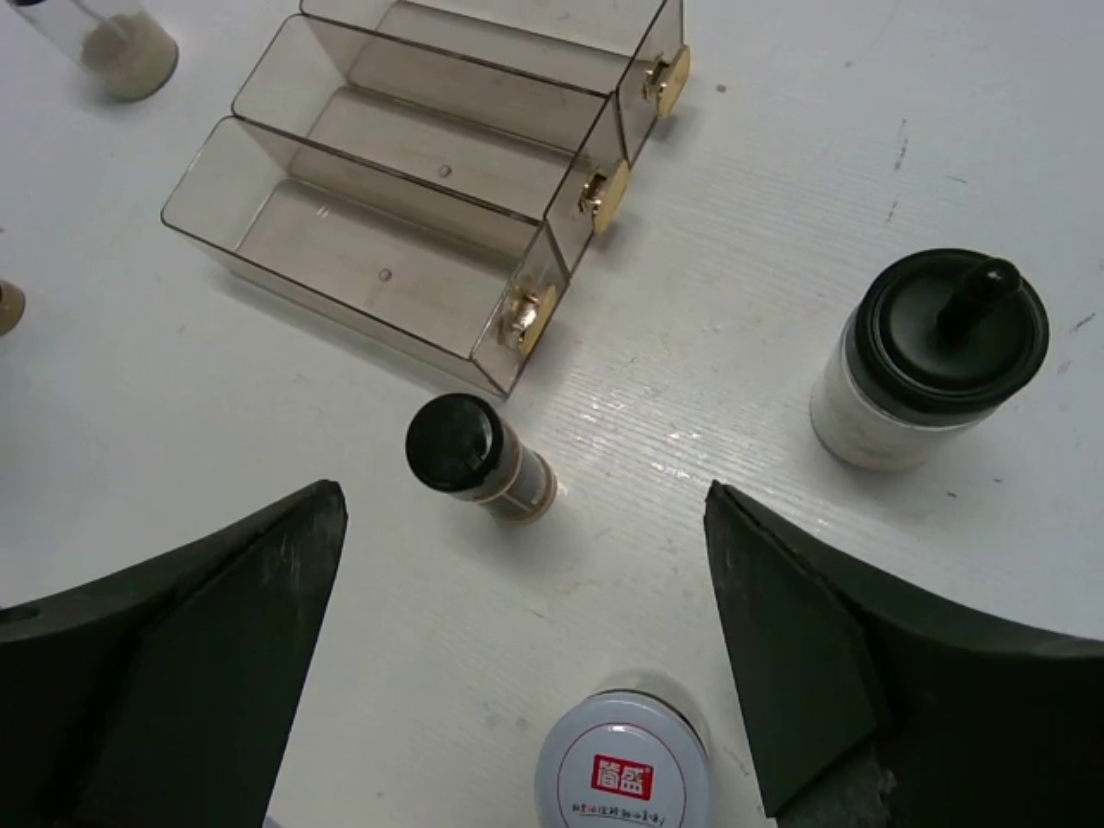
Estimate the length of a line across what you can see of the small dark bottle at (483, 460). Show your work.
Physical span ~ 3.4 cm
Opposite edges: (451, 494), (511, 432)
Span in pixels = sqrt((511 - 451)**2 + (494 - 432)**2) = 86 px
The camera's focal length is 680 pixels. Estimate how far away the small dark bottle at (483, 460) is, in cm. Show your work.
Depth = focal length * physical span / span in pixels = 680 * 3.4 / 86 = 26.9 cm
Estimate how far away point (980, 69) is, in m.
0.38
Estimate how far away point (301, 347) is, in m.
0.42
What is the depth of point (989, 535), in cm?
31.1
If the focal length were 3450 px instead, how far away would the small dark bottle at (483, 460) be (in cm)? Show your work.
Depth = focal length * physical span / span in pixels = 3450 * 3.4 / 86 = 136.4 cm
